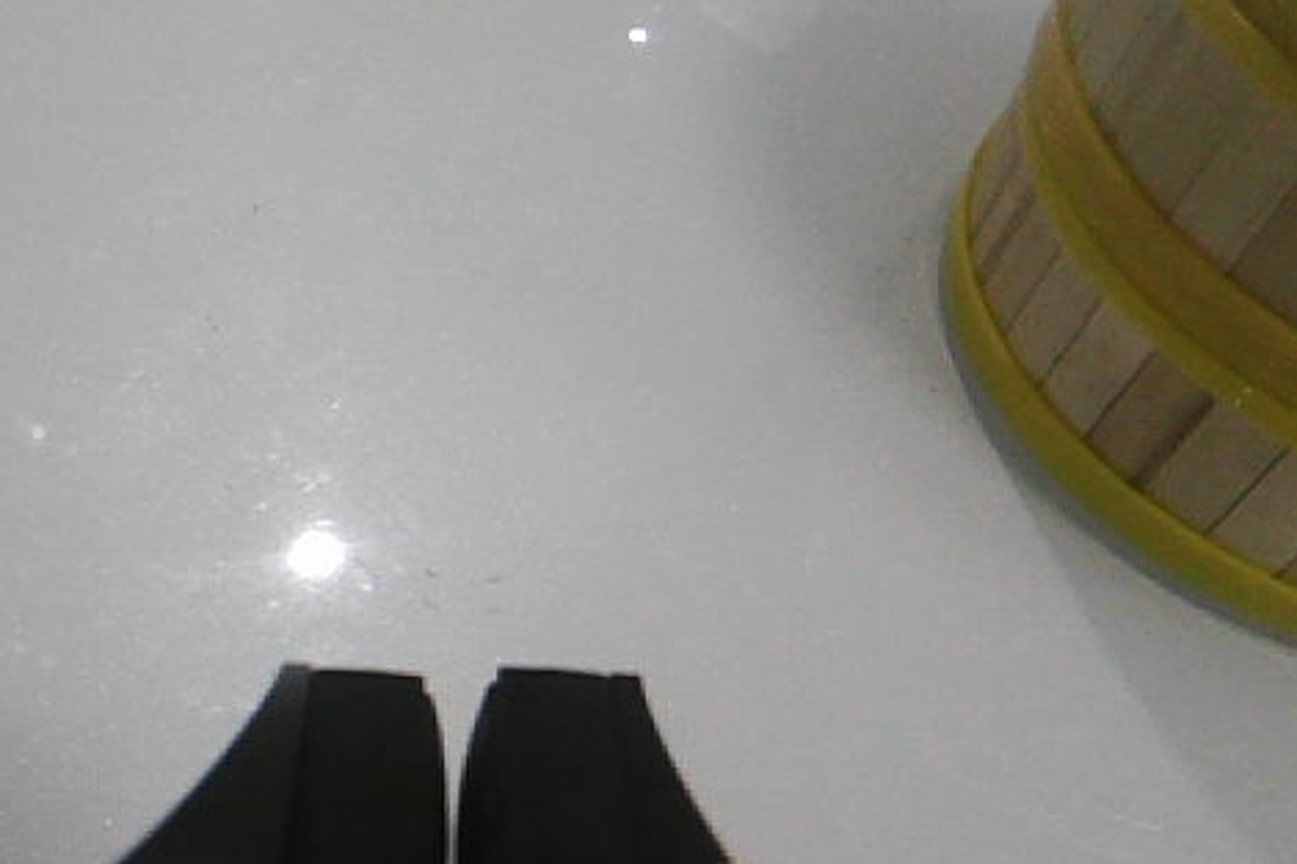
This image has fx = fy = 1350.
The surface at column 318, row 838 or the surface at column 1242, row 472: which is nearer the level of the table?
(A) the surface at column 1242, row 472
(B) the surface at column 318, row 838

A

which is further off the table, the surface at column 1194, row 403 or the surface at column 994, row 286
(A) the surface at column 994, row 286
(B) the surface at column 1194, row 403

B

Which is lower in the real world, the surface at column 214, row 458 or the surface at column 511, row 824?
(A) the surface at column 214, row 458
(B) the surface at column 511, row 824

A

